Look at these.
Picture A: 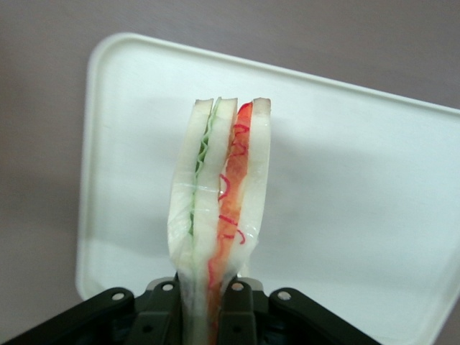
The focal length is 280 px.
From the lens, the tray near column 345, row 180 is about ten inches away.
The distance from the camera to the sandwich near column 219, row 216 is five inches.
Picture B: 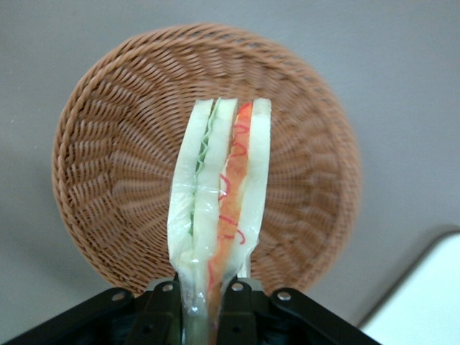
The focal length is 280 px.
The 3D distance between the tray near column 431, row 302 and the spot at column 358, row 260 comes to four inches.
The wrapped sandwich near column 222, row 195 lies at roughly five inches from the camera.
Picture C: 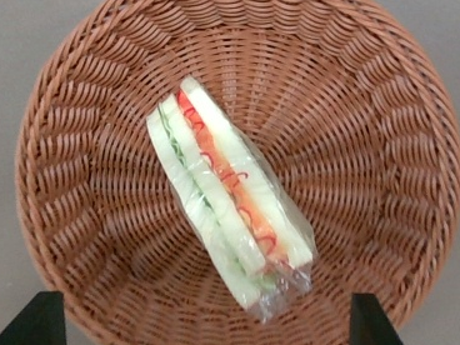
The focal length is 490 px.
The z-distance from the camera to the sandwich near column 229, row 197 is eleven inches.
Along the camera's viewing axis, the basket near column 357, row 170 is fourteen inches out.
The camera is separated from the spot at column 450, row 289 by fifteen inches.
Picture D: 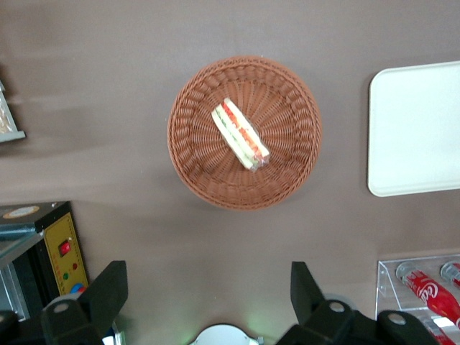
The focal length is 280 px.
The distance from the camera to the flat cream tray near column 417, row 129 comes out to twenty-three inches.
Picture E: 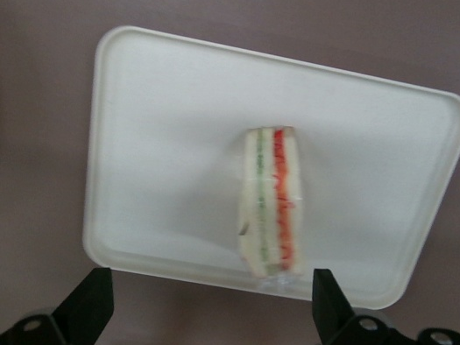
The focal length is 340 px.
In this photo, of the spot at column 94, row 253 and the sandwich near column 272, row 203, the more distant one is the spot at column 94, row 253.
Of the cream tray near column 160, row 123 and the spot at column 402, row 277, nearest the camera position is the cream tray near column 160, row 123.
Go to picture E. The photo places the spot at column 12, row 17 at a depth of thirteen inches.
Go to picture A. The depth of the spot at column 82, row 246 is eleven inches.
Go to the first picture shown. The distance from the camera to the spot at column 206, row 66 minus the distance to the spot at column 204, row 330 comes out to five inches.
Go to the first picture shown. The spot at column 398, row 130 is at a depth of nine inches.
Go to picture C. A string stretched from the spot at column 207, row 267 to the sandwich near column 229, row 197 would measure five inches.
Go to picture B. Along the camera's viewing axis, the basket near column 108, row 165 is twelve inches out.
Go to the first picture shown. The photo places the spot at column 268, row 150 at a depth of six inches.
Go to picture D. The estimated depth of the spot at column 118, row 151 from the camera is twenty-three inches.
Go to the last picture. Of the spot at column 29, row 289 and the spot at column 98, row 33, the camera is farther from the spot at column 29, row 289.
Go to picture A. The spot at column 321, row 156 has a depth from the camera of ten inches.
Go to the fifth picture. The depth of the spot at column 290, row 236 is twelve inches.
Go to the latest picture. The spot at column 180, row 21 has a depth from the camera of thirteen inches.
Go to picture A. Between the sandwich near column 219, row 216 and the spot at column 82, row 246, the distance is eight inches.
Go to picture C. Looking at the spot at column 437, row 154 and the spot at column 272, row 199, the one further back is the spot at column 437, row 154.
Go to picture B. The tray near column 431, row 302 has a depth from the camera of thirteen inches.
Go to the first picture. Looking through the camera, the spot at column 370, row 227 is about ten inches away.
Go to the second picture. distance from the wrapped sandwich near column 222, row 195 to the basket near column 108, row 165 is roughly eight inches
